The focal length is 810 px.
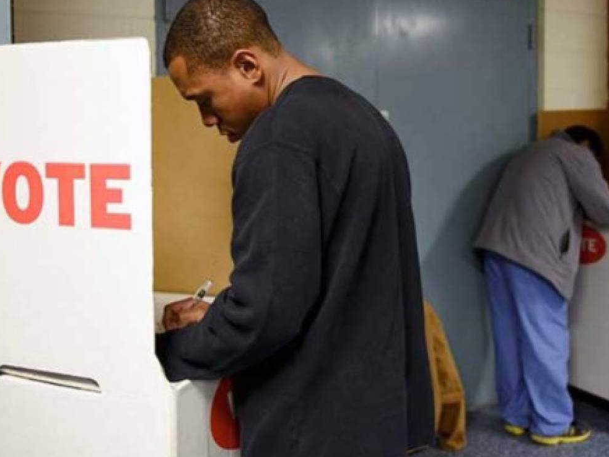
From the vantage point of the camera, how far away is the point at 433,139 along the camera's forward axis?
11.4ft

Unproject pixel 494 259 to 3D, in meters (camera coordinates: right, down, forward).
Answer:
(0.79, 0.13, 3.40)

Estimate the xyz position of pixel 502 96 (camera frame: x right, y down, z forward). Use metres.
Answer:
(0.89, -0.59, 3.67)

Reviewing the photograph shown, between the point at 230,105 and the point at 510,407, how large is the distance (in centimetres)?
248

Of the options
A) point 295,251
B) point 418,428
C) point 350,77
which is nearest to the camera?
point 295,251

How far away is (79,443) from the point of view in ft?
4.18

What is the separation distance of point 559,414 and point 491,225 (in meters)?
0.82

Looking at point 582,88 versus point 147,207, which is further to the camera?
point 582,88

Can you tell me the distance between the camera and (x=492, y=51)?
11.9 feet

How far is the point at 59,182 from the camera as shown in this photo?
1.24m

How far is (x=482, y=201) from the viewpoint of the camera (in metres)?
3.64

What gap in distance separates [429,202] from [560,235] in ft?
1.84

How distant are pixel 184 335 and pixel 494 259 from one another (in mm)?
2363

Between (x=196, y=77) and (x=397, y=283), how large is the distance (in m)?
0.46

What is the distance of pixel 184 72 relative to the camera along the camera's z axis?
1296 millimetres

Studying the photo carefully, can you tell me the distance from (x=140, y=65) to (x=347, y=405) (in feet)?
1.95

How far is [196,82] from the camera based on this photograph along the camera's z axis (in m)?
1.30

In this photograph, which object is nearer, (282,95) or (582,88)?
(282,95)

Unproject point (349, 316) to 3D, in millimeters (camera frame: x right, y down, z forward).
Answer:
(69, 135, 1245)

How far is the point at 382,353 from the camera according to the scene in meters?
1.26

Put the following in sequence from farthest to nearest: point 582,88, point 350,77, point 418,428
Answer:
point 582,88, point 350,77, point 418,428

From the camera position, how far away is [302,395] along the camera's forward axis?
4.04ft
